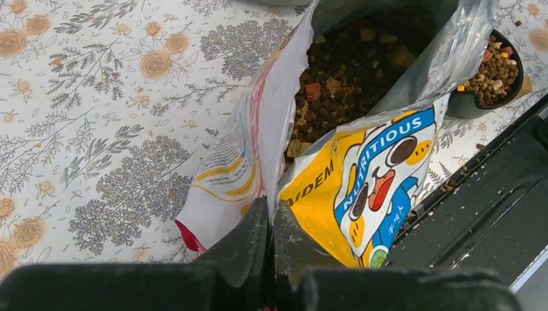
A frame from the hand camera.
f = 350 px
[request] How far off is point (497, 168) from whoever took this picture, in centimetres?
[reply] approximately 44.8 centimetres
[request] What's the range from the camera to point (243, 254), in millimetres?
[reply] approximately 86 millimetres
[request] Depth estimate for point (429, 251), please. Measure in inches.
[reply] approximately 16.0 inches
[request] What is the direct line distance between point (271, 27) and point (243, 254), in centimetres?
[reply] approximately 44.6 centimetres
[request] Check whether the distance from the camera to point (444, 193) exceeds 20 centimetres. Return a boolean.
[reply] true
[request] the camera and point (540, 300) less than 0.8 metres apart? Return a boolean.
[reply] true
